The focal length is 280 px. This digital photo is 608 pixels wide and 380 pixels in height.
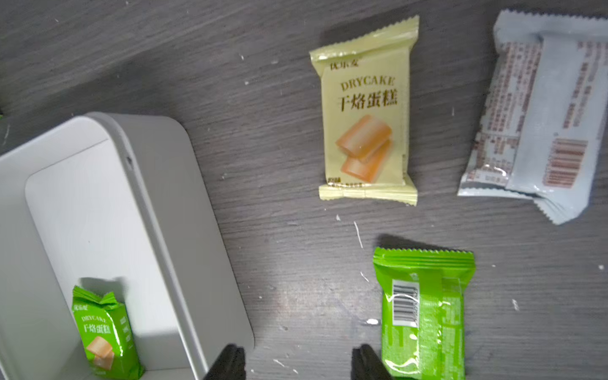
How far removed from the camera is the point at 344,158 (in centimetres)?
15.8

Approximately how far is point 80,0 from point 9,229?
0.172 metres

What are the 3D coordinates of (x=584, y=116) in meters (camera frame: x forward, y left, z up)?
(0.123, -0.123, 0.030)

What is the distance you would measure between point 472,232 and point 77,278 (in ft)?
1.014

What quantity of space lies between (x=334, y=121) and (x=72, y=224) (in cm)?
23.4

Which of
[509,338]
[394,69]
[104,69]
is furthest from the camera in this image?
[104,69]

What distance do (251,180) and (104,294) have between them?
0.168 m

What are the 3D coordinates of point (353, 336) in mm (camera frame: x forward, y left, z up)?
(194, -34, -94)

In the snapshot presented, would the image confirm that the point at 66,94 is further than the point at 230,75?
Yes

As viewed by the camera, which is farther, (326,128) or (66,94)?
(66,94)

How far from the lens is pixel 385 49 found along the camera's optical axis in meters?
0.144

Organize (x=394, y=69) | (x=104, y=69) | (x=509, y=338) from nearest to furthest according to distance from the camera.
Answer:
1. (x=394, y=69)
2. (x=509, y=338)
3. (x=104, y=69)

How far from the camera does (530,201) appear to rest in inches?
5.88

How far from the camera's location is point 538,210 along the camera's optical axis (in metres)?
0.148

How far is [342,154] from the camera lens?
0.158 metres

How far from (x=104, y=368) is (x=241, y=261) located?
158 mm

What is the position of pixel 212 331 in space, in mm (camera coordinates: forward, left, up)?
(167, 54, -78)

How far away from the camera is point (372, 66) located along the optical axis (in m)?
0.147

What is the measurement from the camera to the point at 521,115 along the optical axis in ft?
0.435

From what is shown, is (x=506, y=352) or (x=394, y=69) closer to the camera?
(x=394, y=69)

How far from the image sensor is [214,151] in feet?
0.651

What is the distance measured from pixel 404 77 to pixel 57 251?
30.0 cm

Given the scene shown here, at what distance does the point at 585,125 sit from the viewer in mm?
123
